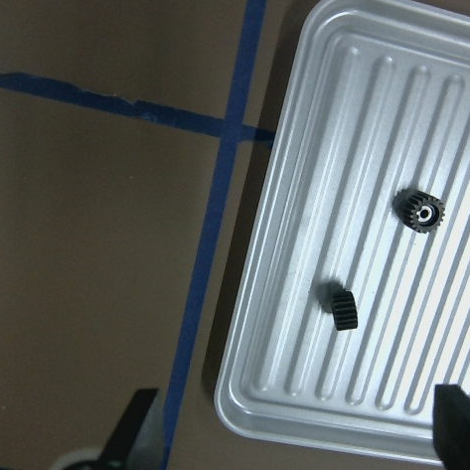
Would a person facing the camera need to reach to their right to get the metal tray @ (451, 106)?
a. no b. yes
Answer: a
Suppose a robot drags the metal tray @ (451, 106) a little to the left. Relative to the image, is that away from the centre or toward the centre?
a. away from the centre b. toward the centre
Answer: b
